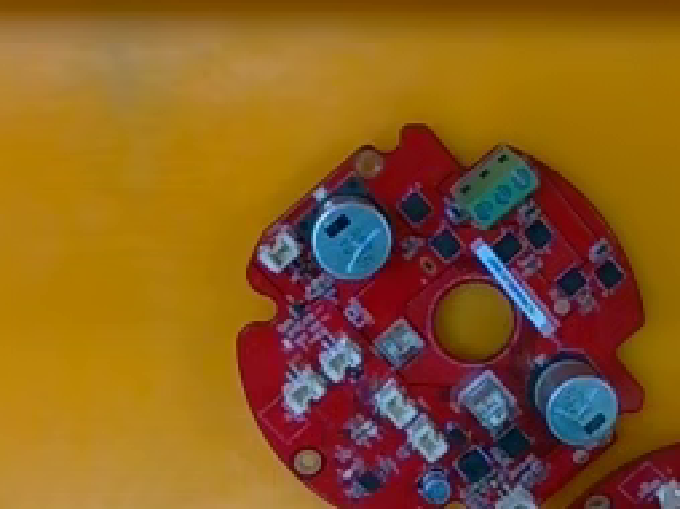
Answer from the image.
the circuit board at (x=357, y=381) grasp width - 9.0 cm.
